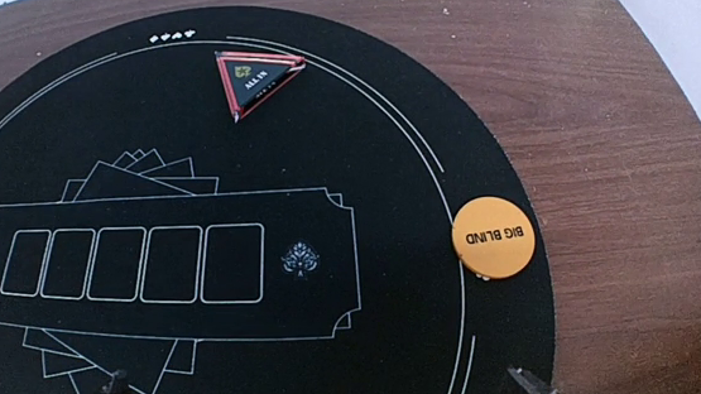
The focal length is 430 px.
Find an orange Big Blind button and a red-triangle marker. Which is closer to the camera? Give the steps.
Orange Big Blind button: pixel (493, 231), depth ≈ 22.0 cm
Red-triangle marker: pixel (251, 76), depth ≈ 29.2 cm
Compare the depths: 22.0 < 29.2
Closer to the camera: orange Big Blind button
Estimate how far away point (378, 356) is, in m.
0.193
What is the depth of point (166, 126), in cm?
28.1
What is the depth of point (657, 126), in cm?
26.0
